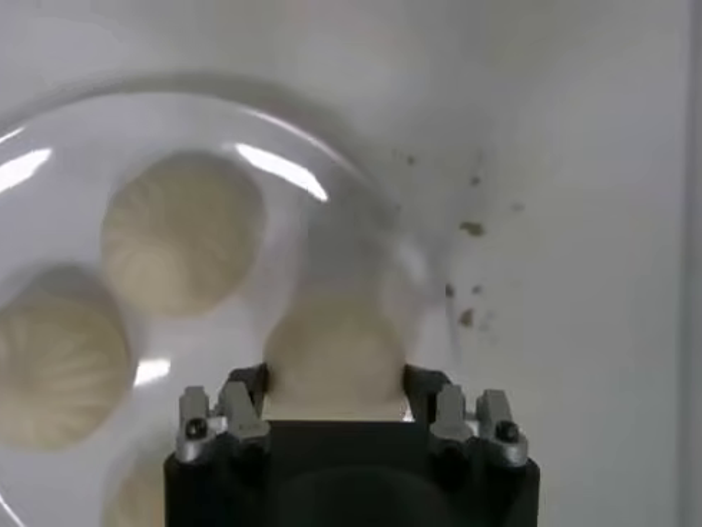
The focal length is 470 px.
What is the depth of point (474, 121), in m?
0.320
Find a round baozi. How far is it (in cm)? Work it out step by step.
Position in the image: (45, 368)
Edges: (45, 300), (45, 448)
Apparent size = 448 - 300 = 148 px
Actual size: about 8.3 cm
Depth = focal length * actual size / apparent size = 470 * 8.3 / 148 = 26.4 cm
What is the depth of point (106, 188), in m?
0.281
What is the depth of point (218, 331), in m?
0.297
